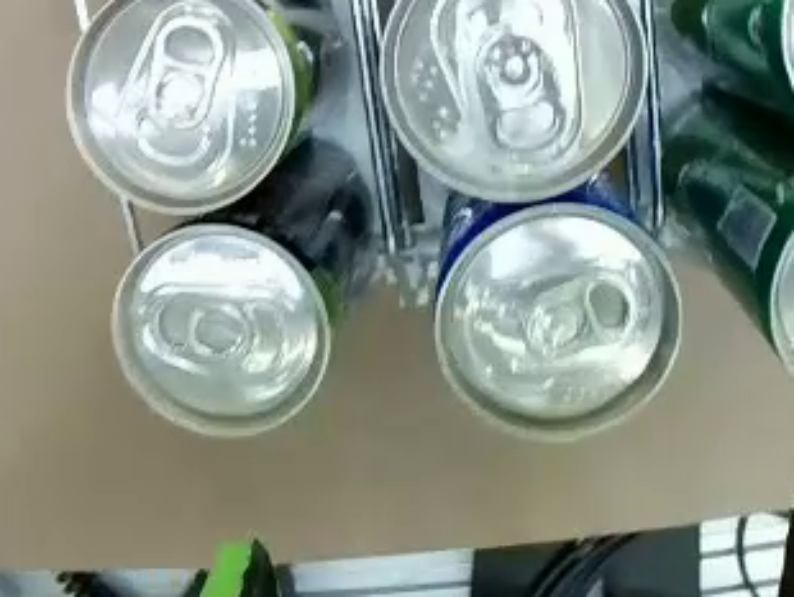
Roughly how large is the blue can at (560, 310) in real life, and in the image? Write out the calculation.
Actual size ≈ 5.0 cm
Endpoints: (436, 310), (680, 310)
Size in the image = 680 - 436 = 244 px
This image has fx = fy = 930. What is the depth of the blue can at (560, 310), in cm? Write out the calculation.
Depth = focal length * actual size / size in the image = 930 * 5.0 / 244 = 19.1 cm
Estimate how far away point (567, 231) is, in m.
0.182
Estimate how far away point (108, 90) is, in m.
0.190
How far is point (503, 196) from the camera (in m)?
0.181
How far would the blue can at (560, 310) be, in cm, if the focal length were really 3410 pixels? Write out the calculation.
Depth = focal length * actual size / size in the image = 3410 * 5.0 / 244 = 69.9 cm
